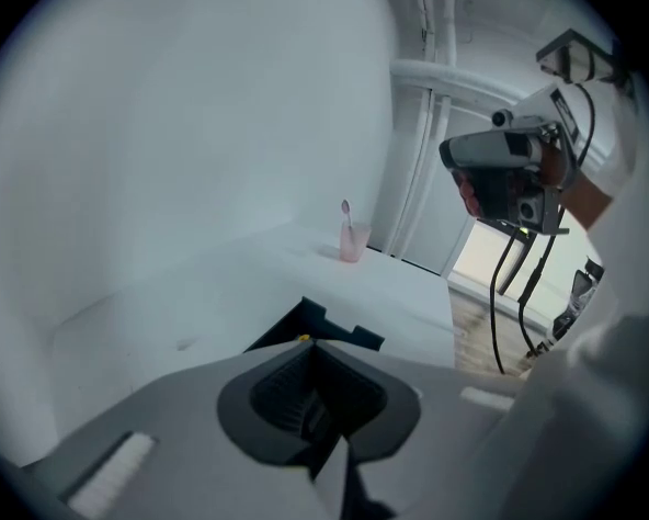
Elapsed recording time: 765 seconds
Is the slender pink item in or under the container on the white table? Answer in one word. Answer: In
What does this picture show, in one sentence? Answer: A wide-angle wrist-camera view shows a white table with a pink cup holding a toothbrush-like item, a dark gripper in the foreground, and a person's hand holding a grey and black device at the right.
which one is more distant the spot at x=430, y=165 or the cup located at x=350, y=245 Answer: spot at x=430, y=165
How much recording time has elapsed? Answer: The elapsed recording time is 765 seconds.
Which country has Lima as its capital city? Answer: Lima is the capital city of Peru.
